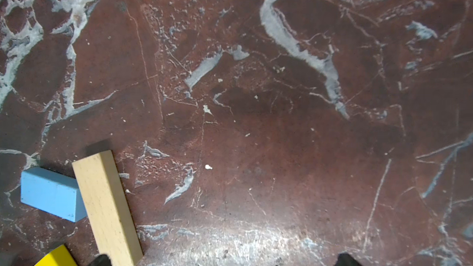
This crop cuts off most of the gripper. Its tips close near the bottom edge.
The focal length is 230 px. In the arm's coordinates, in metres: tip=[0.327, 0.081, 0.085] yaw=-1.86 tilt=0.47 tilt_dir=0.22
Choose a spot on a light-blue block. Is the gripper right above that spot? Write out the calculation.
Light-blue block: at (49, 191)
Where the gripper would land: (247, 204)
Gap right in the picture ≈ -0.167 m
Gap up in the picture ≈ 0.000 m
Picture right, in the arm's axes = (cos(yaw), sin(yaw)) = (cos(-1.86), sin(-1.86)) = (-0.285, -0.958)
Picture up, in the arm's axes = (-sin(yaw), cos(yaw)) = (0.958, -0.285)
Move = gap right × picture right + gap up × picture up = -0.167 × (-0.285, -0.958) + 0.000 × (0.958, -0.285) = (0.048, 0.160) m
Target = tip + move = (0.327, 0.081) + (0.048, 0.160) = (0.375, 0.241) m
Length of the move = √(0.048² + 0.160²) = 0.167 m
Lined up (within 0.02 m)? 0.167 ≥ 0.02, so no
